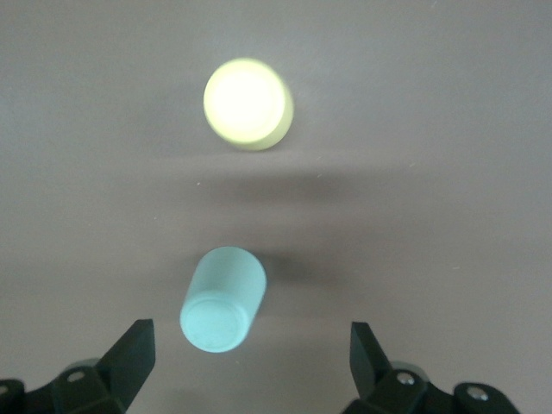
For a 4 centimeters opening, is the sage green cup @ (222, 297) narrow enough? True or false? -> false
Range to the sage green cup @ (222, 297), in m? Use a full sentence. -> From the viewpoint of this photo, the sage green cup @ (222, 297) is 0.263 meters away.
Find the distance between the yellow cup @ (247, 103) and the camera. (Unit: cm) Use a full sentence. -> The z-distance from the camera to the yellow cup @ (247, 103) is 23.0 centimeters.
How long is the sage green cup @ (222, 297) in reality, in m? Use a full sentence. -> The longest visible dimension of the sage green cup @ (222, 297) is 0.102 meters.
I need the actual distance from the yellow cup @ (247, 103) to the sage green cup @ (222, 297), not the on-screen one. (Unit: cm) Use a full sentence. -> The real-world distance between the yellow cup @ (247, 103) and the sage green cup @ (222, 297) is approximately 14.8 centimeters.
